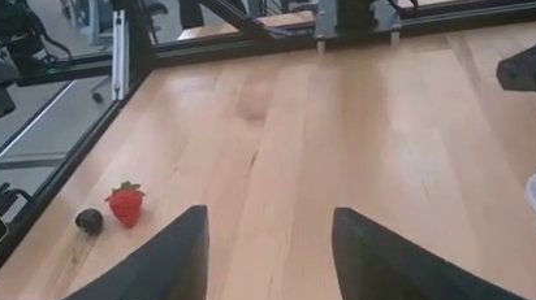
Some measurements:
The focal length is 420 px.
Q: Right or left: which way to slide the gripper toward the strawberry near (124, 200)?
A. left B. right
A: A.
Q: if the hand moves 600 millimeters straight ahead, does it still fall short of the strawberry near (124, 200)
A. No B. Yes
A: A.
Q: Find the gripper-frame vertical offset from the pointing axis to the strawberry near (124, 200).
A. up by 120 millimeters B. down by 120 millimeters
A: B.
